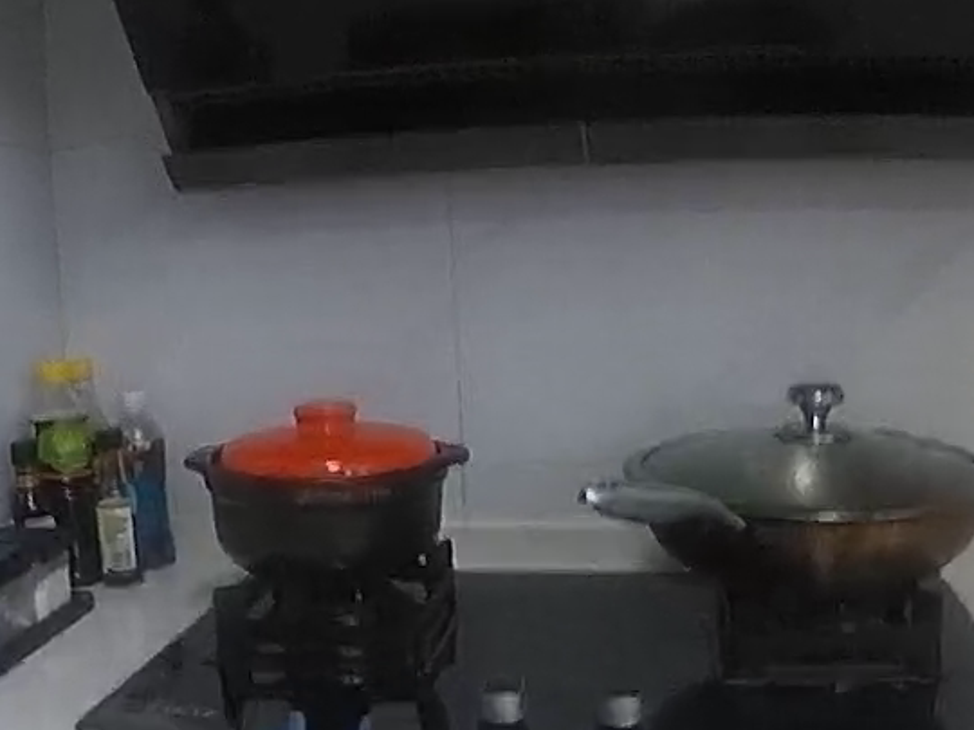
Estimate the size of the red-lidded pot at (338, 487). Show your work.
Physical size ≈ 20.1 cm
Opposite edges: (208, 487), (443, 484)
Size in the image = √((443 − 208)² + (487 − 484)²) = 235 px
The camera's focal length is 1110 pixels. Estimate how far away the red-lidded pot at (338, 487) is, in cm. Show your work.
Depth = focal length × physical size / size in the image = 1110 × 20.1 / 235 = 94.9 cm
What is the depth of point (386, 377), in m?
1.232
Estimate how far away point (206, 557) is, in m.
1.303
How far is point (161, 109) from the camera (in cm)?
112.1
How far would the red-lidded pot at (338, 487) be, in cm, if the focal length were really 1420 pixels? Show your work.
Depth = focal length × physical size / size in the image = 1420 × 20.1 / 235 = 121.5 cm
